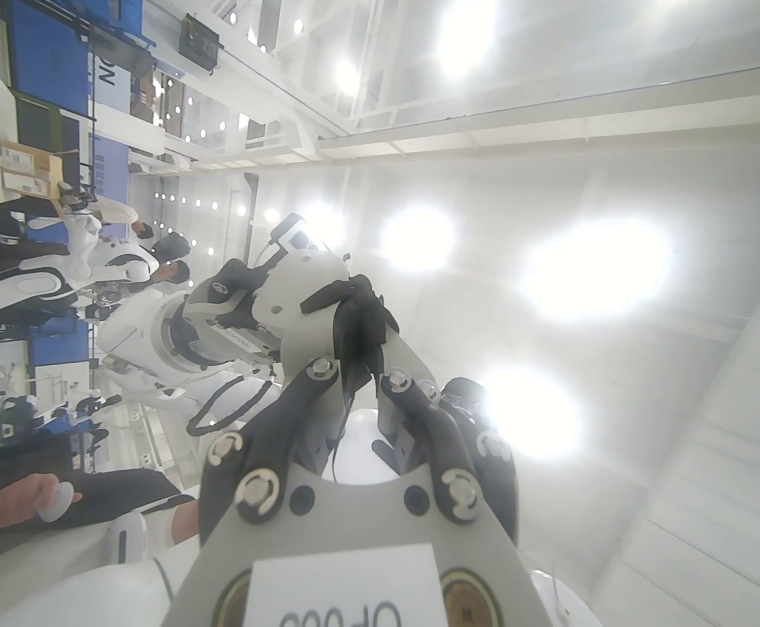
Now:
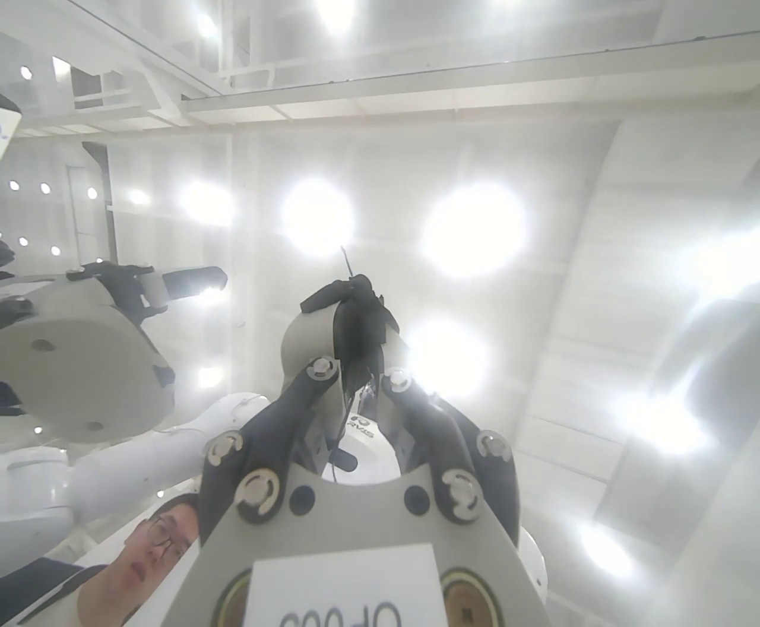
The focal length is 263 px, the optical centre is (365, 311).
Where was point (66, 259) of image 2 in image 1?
[216, 258]
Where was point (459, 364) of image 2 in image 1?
[551, 422]
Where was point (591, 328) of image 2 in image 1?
out of view
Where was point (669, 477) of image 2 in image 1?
out of view
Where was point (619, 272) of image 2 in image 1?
out of view
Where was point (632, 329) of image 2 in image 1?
out of view
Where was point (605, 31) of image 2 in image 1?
out of view
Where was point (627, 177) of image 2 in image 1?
out of view
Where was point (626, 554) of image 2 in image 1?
out of view
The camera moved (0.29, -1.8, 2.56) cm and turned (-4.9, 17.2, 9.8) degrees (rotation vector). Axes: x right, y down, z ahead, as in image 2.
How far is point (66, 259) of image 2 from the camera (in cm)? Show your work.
In image 1: (216, 258)
Lens distortion: small
With the camera's turn undone = (216, 258) rotated by (4.9, -17.2, -9.8) degrees = (68, 258)
Parallax in x = 68 - 66 = 2 px, too small to triangulate
Depth ~ 477.6 cm
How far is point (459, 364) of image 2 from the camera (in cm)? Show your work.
In image 1: (551, 422)
Lens distortion: small
With the camera's turn undone = (551, 422) rotated by (4.9, -17.2, -9.8) degrees = (459, 361)
Parallax in y = 361 - 364 = -3 px, too small to triangulate
Depth ~ 232.6 cm
